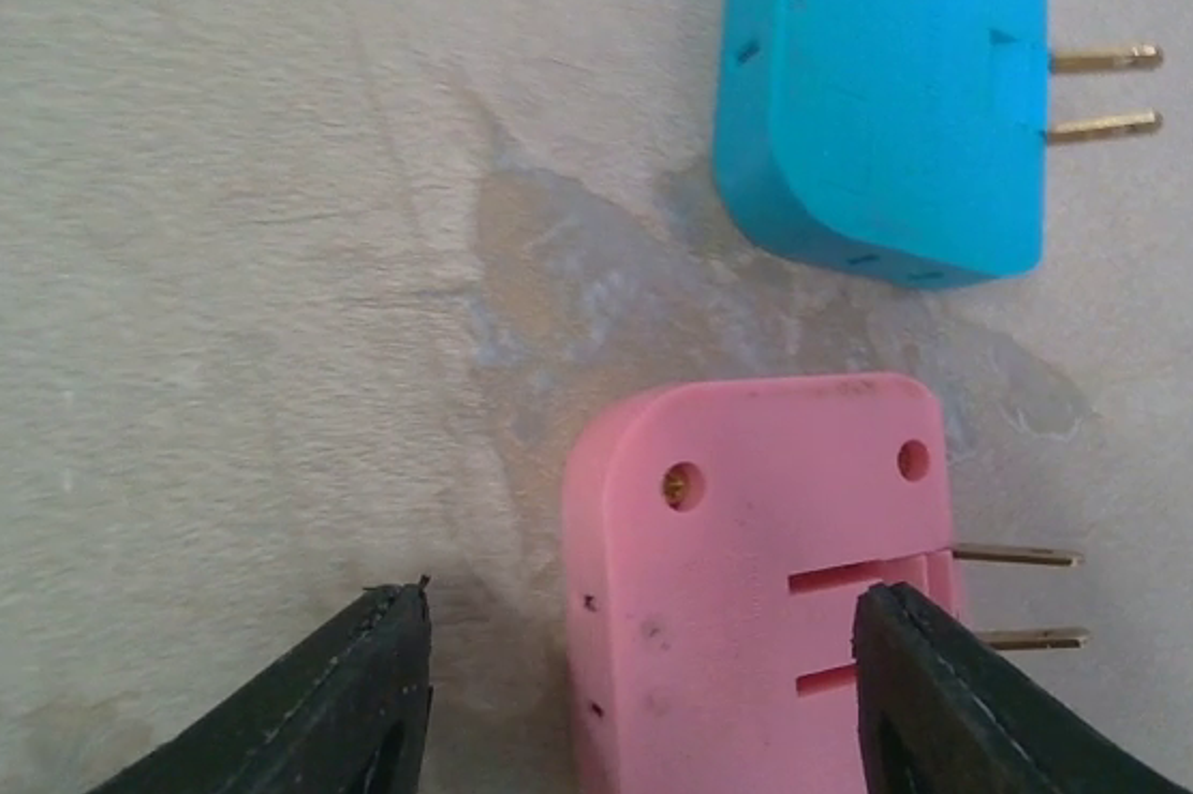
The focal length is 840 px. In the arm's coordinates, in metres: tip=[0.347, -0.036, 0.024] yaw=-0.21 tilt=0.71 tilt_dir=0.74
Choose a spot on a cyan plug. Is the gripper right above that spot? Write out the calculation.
Cyan plug: pixel (885, 131)
Going straight down, the gripper lands at: (641, 635)
Offset right in the image ≈ 0.038 m
Offset up in the image ≈ 0.065 m
Image right, in the arm's axes = (cos(yaw), sin(yaw)) = (cos(-0.21), sin(-0.21)) = (0.978, -0.208)
Image up, in the arm's axes = (-sin(yaw), cos(yaw)) = (0.208, 0.978)
Move = offset right × image right + offset up × image up = 0.038 × (0.978, -0.208) + 0.065 × (0.208, 0.978) = (0.051, 0.056) m
New position = tip + move = (0.347, -0.036) + (0.051, 0.056) = (0.398, 0.020) m
Distance to move = √(0.051² + 0.056²) = 0.076 m
Lined up (within 0.02 m)? 0.076 ≥ 0.02, so no
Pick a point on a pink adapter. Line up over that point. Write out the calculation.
Pink adapter: pixel (732, 509)
Going straight down, the gripper lands at: (641, 635)
Offset right in the image ≈ 0.012 m
Offset up in the image ≈ 0.014 m
Image right, in the arm's axes = (cos(yaw), sin(yaw)) = (cos(-0.21), sin(-0.21)) = (0.978, -0.208)
Image up, in the arm's axes = (-sin(yaw), cos(yaw)) = (0.208, 0.978)
Move = offset right × image right + offset up × image up = 0.012 × (0.978, -0.208) + 0.014 × (0.208, 0.978) = (0.015, 0.011) m
New position = tip + move = (0.347, -0.036) + (0.015, 0.011) = (0.362, -0.025) m
Distance to move = √(0.015² + 0.011²) = 0.019 m
Lined up to begin with (within 0.02 m)? 0.019 < 0.02, so yes
